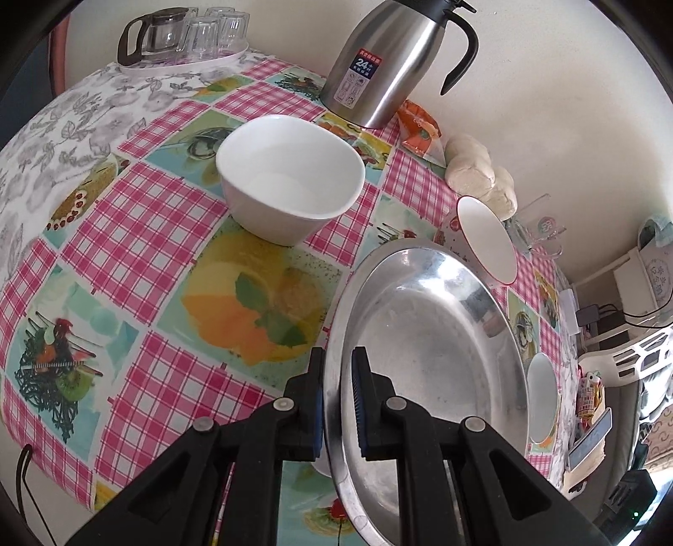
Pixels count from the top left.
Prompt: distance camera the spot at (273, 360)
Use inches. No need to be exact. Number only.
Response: 7

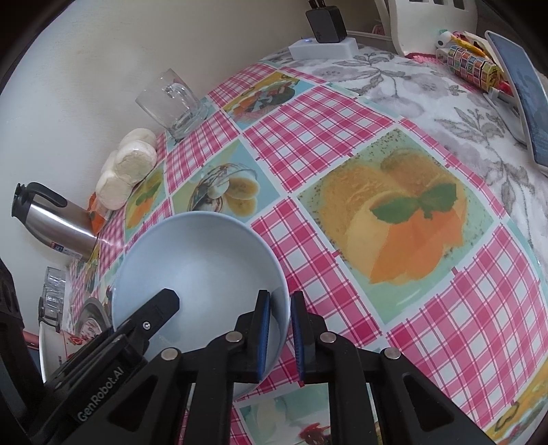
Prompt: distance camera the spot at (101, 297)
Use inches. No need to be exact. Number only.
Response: 10

